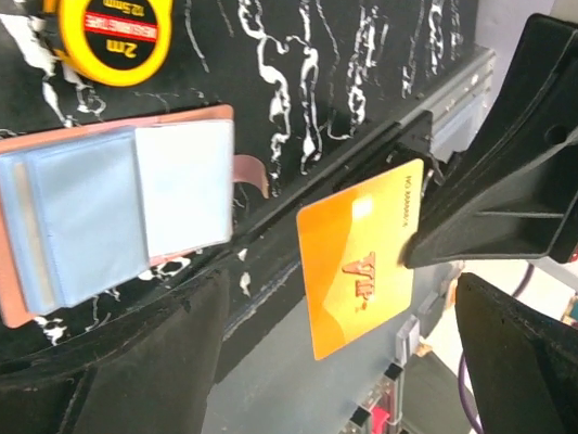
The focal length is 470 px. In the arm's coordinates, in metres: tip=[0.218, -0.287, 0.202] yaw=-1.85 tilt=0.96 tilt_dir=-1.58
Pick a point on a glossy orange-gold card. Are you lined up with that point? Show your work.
Glossy orange-gold card: pixel (356, 227)
Spot straight below the gripper: (47, 126)
Gap right in the image ~ 0.023 m
Gap up in the image ~ 0.000 m
Image right, in the arm's axes = (cos(yaw), sin(yaw)) = (cos(-1.85), sin(-1.85)) = (-0.276, -0.961)
Image up, in the arm's axes = (-sin(yaw), cos(yaw)) = (0.961, -0.276)
Move = gap right * image right + gap up * image up = 0.023 * (-0.276, -0.961) + 0.000 * (0.961, -0.276) = (-0.006, -0.022) m
New position = tip + move = (0.218, -0.287) + (-0.006, -0.022) = (0.212, -0.309) m
Distance to move = sqrt((-0.006)**2 + (-0.022)**2) = 0.023 m
Lined up (within 0.02 m)? 0.023 >= 0.02, so no
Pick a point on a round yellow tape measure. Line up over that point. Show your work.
Round yellow tape measure: pixel (106, 7)
Spot straight below the gripper: (47, 126)
Gap right in the image ~ 0.038 m
Gap up in the image ~ 0.052 m
Image right, in the arm's axes = (cos(yaw), sin(yaw)) = (cos(-1.85), sin(-1.85)) = (-0.276, -0.961)
Image up, in the arm's axes = (-sin(yaw), cos(yaw)) = (0.961, -0.276)
Move = gap right * image right + gap up * image up = 0.038 * (-0.276, -0.961) + 0.052 * (0.961, -0.276) = (0.039, -0.051) m
New position = tip + move = (0.218, -0.287) + (0.039, -0.051) = (0.257, -0.338) m
Distance to move = sqrt(0.039**2 + (-0.051)**2) = 0.064 m
Lined up already (within 0.02 m)? 0.064 >= 0.02, so no
